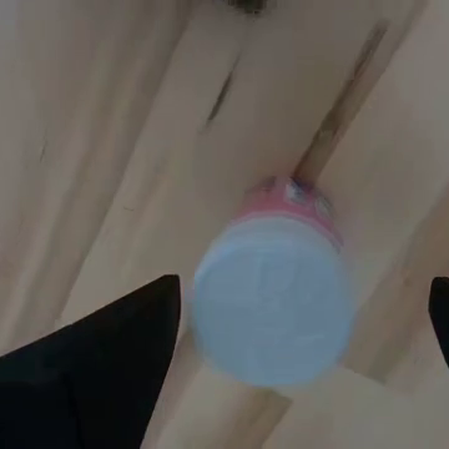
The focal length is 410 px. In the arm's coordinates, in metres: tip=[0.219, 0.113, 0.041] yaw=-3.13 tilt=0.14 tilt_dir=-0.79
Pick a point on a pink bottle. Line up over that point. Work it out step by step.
Pink bottle: at (277, 296)
Spot straight below the gripper: (314, 299)
Gap right in the picture: about -0.008 m
Gap up in the picture: about 0.010 m
Picture right, in the arm's axes = (cos(yaw), sin(yaw)) = (cos(-3.13), sin(-3.13)) = (-1.000, -0.012)
Picture up, in the arm's axes = (-sin(yaw), cos(yaw)) = (0.012, -1.000)
Move = gap right * picture right + gap up * picture up = -0.008 * (-1.000, -0.012) + 0.010 * (0.012, -1.000) = (0.008, -0.010) m
New position = tip + move = (0.219, 0.113) + (0.008, -0.010) = (0.227, 0.103) m
Distance to move = sqrt(0.008^2 + (-0.010)^2) = 0.013 m
Lined up before the move (within 0.02 m)? 0.013 < 0.02, so yes
